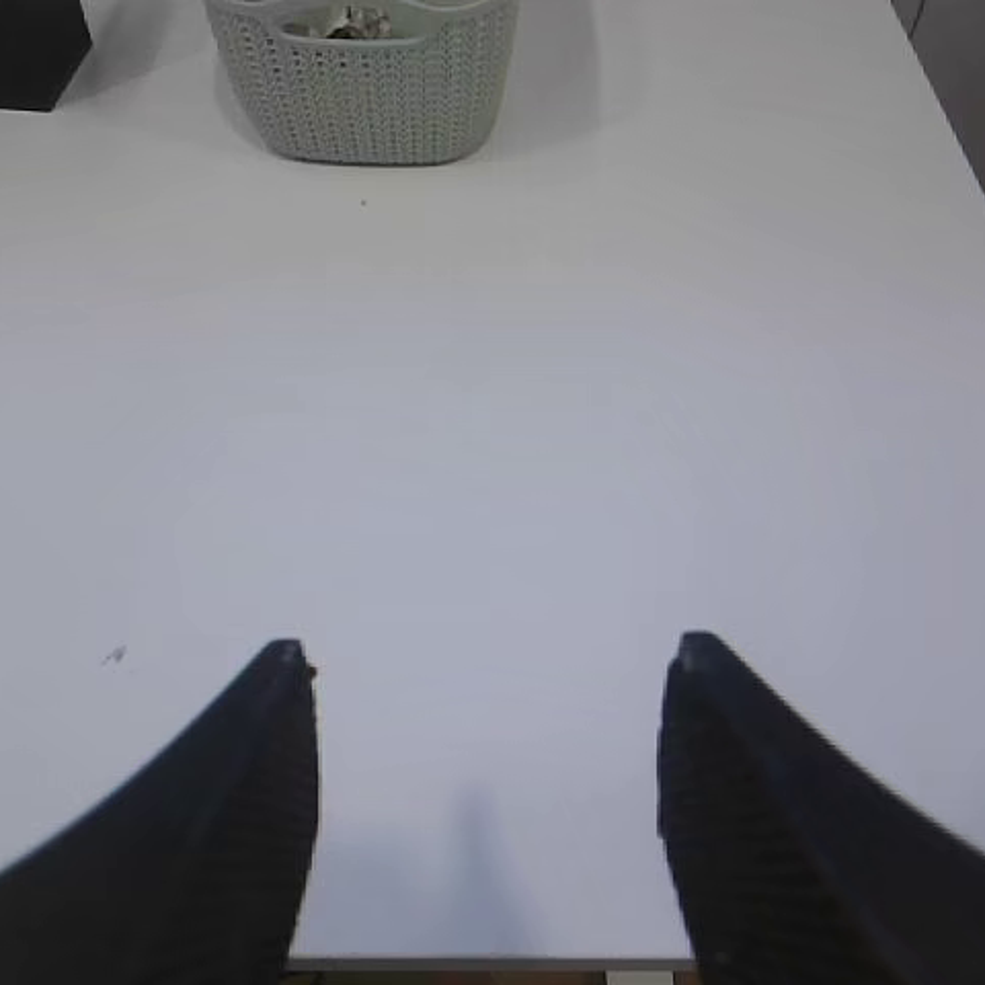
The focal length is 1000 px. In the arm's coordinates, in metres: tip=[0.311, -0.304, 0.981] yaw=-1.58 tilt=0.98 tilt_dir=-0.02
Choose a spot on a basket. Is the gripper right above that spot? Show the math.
Basket: pixel (411, 97)
Where the gripper would land: (463, 916)
Error right in the image: about -0.025 m
Error up in the image: about 0.362 m
Image right, in the arm's axes = (cos(yaw), sin(yaw)) = (cos(-1.58), sin(-1.58)) = (-0.009, -1.000)
Image up, in the arm's axes = (-sin(yaw), cos(yaw)) = (1.000, -0.009)
Move = error right * image right + error up * image up = -0.025 * (-0.009, -1.000) + 0.362 * (1.000, -0.009) = (0.362, 0.022) m
Goal = tip + move = (0.311, -0.304) + (0.362, 0.022) = (0.673, -0.282) m
Length of the move = sqrt(0.362^2 + 0.022^2) = 0.363 m
Lined up (within 0.02 m)? 0.363 >= 0.02, so no
